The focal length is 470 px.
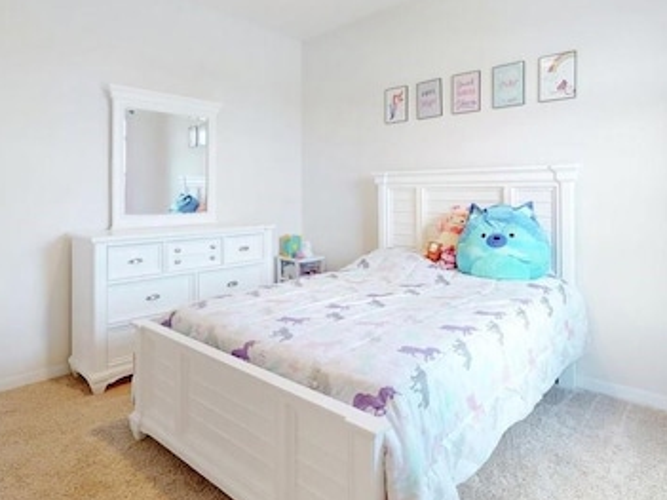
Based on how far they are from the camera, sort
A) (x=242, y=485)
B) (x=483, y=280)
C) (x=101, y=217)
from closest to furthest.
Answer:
1. (x=242, y=485)
2. (x=483, y=280)
3. (x=101, y=217)

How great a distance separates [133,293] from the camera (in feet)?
9.47

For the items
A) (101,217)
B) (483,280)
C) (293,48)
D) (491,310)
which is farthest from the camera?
(293,48)

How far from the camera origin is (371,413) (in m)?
1.32

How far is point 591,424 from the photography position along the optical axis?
7.81ft

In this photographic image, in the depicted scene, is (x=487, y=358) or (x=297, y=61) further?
(x=297, y=61)

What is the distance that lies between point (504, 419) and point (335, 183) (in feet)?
8.92

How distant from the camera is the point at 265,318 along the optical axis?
6.42ft

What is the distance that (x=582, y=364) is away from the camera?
112 inches

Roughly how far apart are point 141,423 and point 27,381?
3.94 ft

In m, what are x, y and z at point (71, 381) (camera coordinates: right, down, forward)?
(-1.61, 0.80, 2.89)

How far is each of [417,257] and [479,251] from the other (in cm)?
45

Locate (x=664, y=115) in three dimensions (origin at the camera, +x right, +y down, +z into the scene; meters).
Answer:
(1.71, -0.70, 2.47)

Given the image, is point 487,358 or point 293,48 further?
point 293,48

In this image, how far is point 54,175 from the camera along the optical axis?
2.92m

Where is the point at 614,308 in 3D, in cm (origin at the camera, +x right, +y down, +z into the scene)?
(158, 33, 270)

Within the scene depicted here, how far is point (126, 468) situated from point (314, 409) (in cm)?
107

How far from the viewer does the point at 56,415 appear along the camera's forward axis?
2.44 metres

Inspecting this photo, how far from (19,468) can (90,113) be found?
213cm

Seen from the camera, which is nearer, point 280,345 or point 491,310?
point 280,345

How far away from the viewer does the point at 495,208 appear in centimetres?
285

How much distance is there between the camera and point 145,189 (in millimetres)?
3373

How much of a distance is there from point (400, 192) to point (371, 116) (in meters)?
0.74
